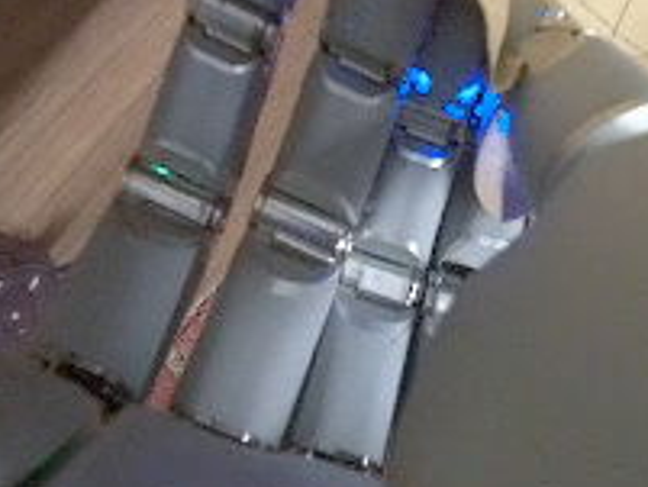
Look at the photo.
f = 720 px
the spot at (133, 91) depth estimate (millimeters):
342
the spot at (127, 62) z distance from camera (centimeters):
32.9
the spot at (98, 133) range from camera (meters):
0.344
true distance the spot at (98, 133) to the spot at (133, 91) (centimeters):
2.4
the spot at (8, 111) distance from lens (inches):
12.0
